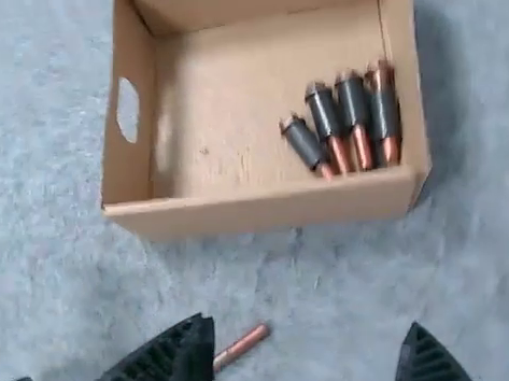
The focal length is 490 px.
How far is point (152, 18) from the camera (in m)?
0.385
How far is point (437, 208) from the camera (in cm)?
30.2
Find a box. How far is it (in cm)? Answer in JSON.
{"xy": [255, 210], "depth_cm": 29.2}
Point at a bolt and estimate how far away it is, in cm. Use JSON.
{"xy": [239, 344], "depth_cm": 31.4}
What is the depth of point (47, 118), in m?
0.416
